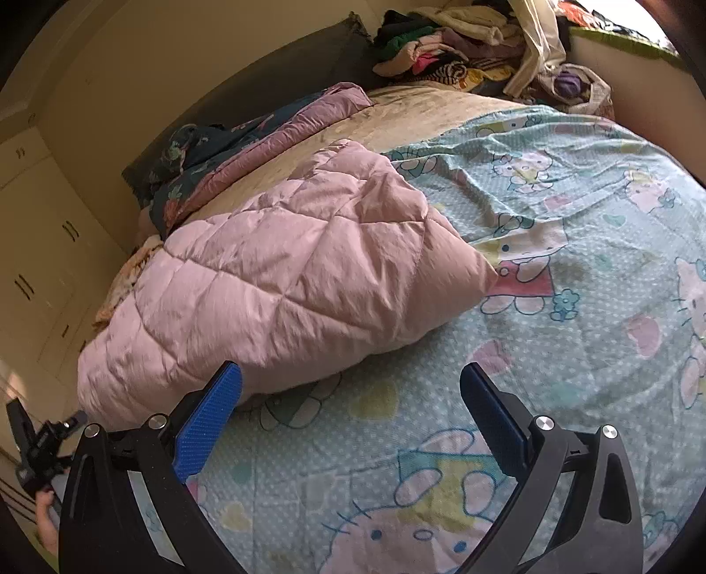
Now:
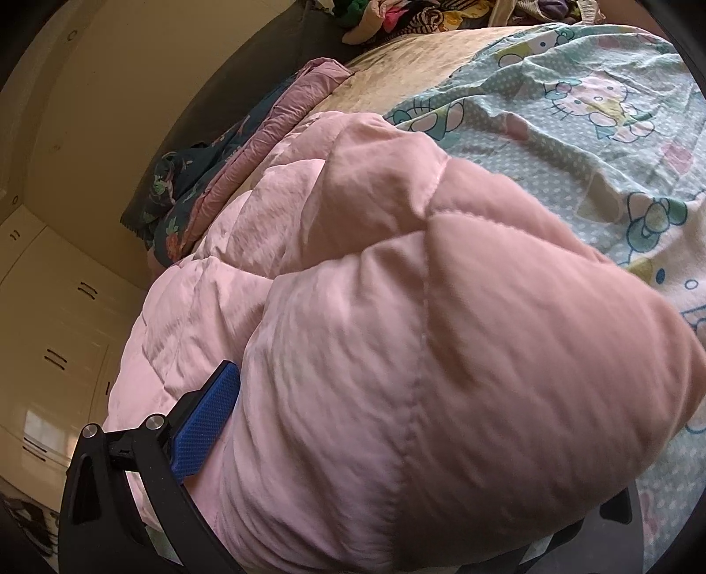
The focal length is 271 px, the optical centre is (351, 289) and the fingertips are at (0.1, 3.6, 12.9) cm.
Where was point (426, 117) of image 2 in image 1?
[412, 161]
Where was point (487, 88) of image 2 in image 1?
[457, 151]
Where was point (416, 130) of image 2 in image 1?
[403, 168]
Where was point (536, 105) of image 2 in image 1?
[482, 167]
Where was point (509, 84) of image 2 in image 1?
[472, 151]
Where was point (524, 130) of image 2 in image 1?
[464, 180]
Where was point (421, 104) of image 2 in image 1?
[412, 152]
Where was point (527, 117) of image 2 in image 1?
[471, 173]
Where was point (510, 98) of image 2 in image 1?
[469, 160]
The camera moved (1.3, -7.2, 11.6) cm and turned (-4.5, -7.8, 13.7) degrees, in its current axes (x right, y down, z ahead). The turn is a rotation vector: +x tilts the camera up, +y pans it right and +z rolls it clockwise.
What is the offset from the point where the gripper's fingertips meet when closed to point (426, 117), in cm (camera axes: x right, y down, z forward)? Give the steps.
In image 1: (412, 161)
Lens distortion: too large to triangulate
Depth by eye ≈ 21.4 cm
Right of the camera ≈ 7.2 cm
Down from the camera ≈ -16.5 cm
From the fingertips = (right, down, depth) − fingertips = (7.2, -16.5, 21.4) − (0.1, 3.6, 12.9) = (7.1, -20.1, 8.5) cm
Is that point where the fingertips would close? no
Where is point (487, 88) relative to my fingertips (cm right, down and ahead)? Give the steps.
In image 1: (457, 151)
Lens distortion: too large to triangulate
Depth by eye ≈ 17.2 cm
Right of the camera ≈ 12.4 cm
Down from the camera ≈ -18.3 cm
From the fingertips = (right, down, depth) − fingertips = (12.4, -18.3, 17.2) − (0.1, 3.6, 12.9) = (12.3, -21.9, 4.3) cm
Is that point where the fingertips would close? no
